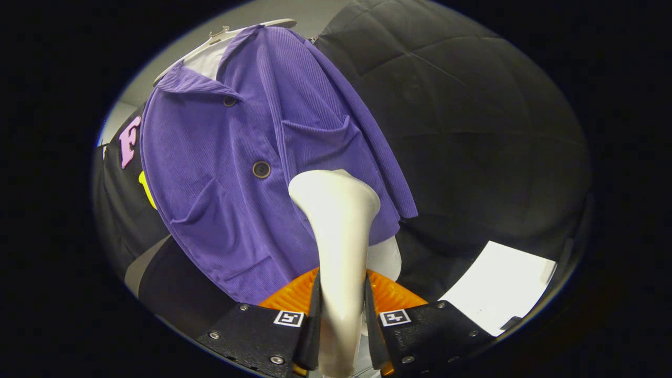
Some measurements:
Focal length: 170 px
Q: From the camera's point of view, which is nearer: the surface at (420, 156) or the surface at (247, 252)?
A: the surface at (247, 252)
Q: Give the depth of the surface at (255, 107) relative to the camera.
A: 162 mm
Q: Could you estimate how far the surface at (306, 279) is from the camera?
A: 114 mm
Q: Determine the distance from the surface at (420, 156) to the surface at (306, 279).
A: 608 mm
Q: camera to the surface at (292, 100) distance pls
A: 171 mm
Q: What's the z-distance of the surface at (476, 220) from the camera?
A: 470 mm
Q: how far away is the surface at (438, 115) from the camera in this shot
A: 425 mm
